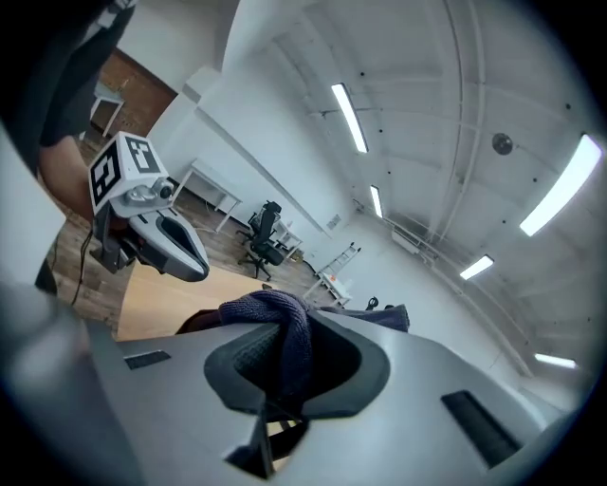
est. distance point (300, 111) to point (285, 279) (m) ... 3.81
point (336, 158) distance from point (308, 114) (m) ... 1.41
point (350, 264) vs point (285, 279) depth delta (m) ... 1.64
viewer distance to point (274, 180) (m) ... 3.35
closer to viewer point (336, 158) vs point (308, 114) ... point (308, 114)
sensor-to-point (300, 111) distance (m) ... 2.56
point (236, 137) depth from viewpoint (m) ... 2.40
